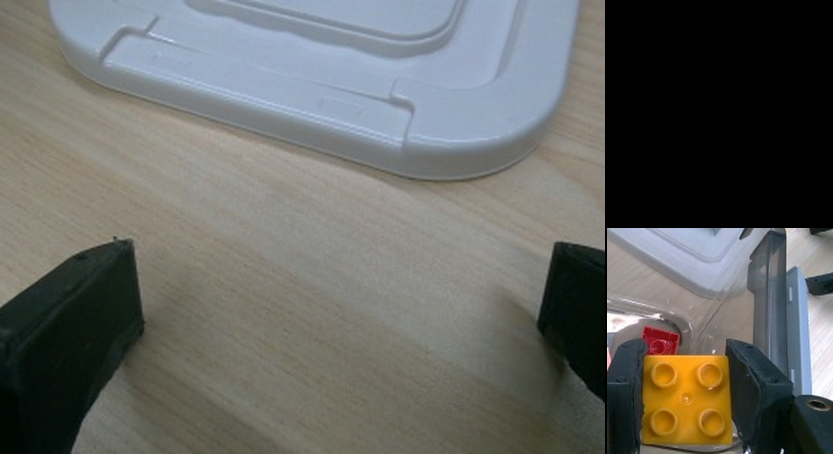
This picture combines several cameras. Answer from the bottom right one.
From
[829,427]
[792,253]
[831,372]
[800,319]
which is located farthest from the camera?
[792,253]

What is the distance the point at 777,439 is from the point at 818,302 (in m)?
0.27

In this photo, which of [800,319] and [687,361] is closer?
[687,361]

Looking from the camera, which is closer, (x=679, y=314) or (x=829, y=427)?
(x=829, y=427)

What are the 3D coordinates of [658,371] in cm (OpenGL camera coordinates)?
(-2.3, -1.1, -9.8)

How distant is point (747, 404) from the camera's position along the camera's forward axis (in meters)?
0.09

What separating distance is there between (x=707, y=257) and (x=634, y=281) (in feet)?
0.28

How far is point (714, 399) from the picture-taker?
10.0 cm

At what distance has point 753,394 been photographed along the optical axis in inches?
3.20

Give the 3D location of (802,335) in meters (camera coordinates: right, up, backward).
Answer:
(0.043, 0.003, -0.154)

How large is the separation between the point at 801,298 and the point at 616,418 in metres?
0.13

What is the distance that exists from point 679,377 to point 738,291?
0.337 ft

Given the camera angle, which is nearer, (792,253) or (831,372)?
(831,372)

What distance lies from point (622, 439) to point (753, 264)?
0.13 m

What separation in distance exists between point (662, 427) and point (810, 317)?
10.11 inches

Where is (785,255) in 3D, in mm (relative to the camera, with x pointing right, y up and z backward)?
(35, 47, -159)

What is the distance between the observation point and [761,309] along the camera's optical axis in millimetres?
153

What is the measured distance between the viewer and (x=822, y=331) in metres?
0.31

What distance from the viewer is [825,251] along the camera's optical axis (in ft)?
1.21

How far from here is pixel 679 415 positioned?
96 mm

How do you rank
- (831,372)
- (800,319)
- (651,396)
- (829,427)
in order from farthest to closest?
(831,372)
(800,319)
(651,396)
(829,427)

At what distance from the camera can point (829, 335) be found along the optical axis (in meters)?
0.31

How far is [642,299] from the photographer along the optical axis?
26.2 centimetres
